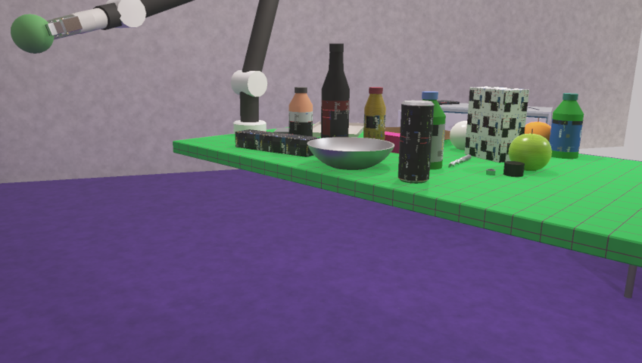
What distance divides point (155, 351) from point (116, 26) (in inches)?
39.00

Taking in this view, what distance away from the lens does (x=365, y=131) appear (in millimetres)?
1112

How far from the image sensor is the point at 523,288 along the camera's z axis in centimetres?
207.4

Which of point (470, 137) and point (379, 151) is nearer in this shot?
point (379, 151)

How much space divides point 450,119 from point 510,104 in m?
1.723

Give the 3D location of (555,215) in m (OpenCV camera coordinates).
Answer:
(0.316, 0.045, 0.694)

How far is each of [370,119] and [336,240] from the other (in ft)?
5.108

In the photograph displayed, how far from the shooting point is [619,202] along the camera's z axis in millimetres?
763

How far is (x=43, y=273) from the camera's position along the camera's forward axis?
2.148 m

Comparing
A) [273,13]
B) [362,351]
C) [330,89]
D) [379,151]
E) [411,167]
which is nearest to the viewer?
[411,167]

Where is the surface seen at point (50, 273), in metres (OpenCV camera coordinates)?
(-1.129, 0.384, 2.149)

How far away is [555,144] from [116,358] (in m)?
1.353

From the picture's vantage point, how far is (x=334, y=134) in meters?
1.083

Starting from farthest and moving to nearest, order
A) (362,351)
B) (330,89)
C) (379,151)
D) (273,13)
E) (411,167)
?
(362,351)
(273,13)
(330,89)
(379,151)
(411,167)

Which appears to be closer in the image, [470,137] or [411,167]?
[411,167]

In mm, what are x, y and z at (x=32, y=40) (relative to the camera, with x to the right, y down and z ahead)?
(-521, -255, 930)

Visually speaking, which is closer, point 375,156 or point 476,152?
point 375,156

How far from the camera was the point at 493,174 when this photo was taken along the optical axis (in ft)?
3.045

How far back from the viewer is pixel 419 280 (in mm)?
2130

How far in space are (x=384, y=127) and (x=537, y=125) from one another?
34.7cm

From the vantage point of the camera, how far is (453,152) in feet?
3.784

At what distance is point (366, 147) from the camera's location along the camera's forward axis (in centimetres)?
104.4

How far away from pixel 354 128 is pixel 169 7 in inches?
23.37
